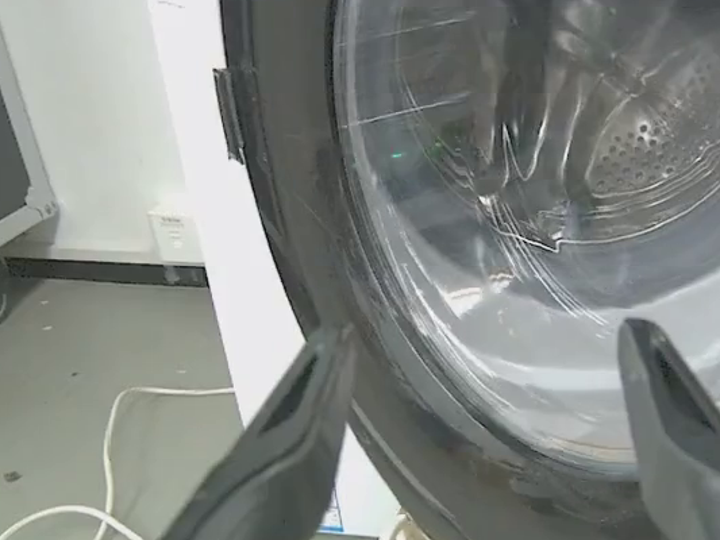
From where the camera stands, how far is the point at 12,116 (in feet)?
3.99

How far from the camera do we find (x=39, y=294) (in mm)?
1354

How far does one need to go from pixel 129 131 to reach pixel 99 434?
1.689 ft

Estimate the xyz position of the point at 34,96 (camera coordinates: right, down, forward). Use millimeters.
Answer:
(-527, -284, 1225)

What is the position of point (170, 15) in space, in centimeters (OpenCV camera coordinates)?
(-12.2, -16.8, 47.8)

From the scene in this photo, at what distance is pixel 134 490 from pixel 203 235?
0.43 m

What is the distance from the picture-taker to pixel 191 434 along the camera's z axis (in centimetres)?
92.0

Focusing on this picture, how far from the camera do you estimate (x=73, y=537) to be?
0.79m

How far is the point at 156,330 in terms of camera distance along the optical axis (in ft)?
3.86

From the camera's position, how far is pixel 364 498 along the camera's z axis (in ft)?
2.13

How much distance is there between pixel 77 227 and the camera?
132.9 cm

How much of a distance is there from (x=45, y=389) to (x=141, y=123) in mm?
447

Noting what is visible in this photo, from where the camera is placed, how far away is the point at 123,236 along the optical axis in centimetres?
130.9

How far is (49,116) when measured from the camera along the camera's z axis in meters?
1.23

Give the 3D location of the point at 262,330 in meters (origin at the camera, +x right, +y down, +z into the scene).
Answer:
(-0.079, 0.052, 0.582)
